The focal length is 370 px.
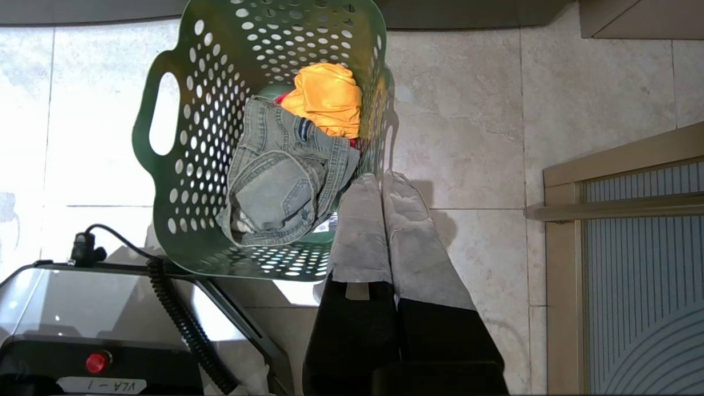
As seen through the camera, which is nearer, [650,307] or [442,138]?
[650,307]

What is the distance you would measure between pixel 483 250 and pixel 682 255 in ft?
1.10

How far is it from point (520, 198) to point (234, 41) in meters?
0.62

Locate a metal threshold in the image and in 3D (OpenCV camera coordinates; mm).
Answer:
(610, 210), at (346, 16, 489)

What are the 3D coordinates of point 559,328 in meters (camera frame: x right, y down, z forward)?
(0.412, 0.260, 0.727)

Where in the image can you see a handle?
(162,114)

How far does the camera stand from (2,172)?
749mm

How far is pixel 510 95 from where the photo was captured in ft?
2.58

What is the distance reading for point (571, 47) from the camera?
0.80 m

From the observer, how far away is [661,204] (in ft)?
1.34

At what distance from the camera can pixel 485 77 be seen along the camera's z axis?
79.0 centimetres

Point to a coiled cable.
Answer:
(171, 295)

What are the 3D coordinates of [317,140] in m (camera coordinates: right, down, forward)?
(-0.060, -0.100, 0.639)

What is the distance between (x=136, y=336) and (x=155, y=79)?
0.33 m

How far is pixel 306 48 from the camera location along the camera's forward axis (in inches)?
24.37

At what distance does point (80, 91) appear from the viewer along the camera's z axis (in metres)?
0.76

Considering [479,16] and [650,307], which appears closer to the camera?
[650,307]

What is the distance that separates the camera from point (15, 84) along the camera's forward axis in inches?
29.99

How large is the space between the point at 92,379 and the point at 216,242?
235 millimetres
